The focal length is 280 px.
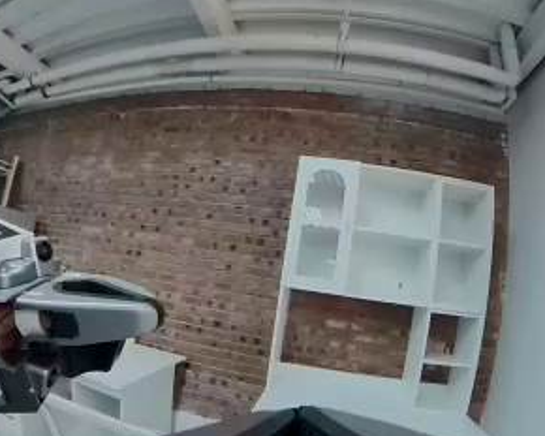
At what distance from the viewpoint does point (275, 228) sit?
5.812ft

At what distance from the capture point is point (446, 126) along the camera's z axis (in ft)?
5.727

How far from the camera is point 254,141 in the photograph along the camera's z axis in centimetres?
194.4

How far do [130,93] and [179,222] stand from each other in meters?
1.239

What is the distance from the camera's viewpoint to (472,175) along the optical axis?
1634 mm

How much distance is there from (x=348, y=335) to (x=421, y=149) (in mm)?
1279

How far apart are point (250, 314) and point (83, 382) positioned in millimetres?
985

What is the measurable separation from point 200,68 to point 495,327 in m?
2.510

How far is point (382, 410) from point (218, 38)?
2.213 metres

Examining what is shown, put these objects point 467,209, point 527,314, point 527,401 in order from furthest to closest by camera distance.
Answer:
point 467,209, point 527,314, point 527,401

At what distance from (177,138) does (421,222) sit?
1732 mm

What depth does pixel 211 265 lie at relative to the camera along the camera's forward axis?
1791 mm

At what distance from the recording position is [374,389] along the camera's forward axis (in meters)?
1.313

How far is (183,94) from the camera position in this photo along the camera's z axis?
2.162 m

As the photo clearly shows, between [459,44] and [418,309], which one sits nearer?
[418,309]

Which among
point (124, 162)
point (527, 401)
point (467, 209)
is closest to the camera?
point (527, 401)

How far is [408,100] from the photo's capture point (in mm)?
1810

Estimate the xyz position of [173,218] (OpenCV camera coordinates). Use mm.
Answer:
(-665, -4, 1917)

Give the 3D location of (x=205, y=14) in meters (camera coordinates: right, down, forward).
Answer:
(-0.428, -1.282, 1.656)

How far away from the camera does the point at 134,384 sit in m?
1.173

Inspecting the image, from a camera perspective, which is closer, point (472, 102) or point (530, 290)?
point (530, 290)

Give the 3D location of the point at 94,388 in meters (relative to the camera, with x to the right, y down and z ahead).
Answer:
(-0.859, 0.756, 1.091)

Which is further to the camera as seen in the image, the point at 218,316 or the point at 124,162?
the point at 124,162
